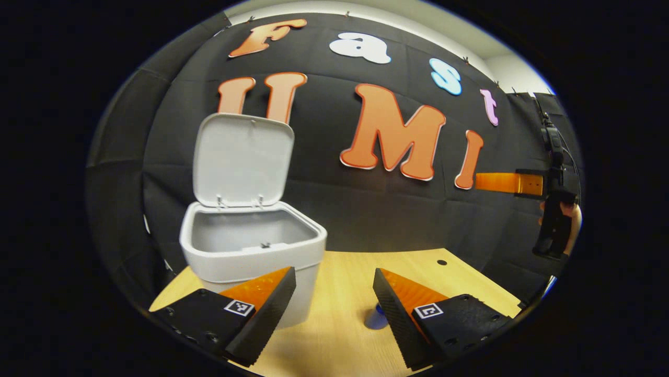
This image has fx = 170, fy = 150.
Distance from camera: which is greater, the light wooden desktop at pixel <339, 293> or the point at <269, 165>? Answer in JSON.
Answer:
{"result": "light wooden desktop at pixel <339, 293>"}
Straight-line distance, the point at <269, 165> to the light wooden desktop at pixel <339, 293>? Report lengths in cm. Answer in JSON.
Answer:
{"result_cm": 42.7}
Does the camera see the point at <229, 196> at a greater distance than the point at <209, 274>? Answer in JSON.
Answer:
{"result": true}
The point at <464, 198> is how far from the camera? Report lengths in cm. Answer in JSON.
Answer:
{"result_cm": 61.3}
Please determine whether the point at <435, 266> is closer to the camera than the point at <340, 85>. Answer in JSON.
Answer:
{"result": false}
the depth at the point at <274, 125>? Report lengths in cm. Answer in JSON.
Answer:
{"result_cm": 30.8}
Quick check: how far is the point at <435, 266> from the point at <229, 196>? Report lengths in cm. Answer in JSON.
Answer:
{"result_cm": 77.7}
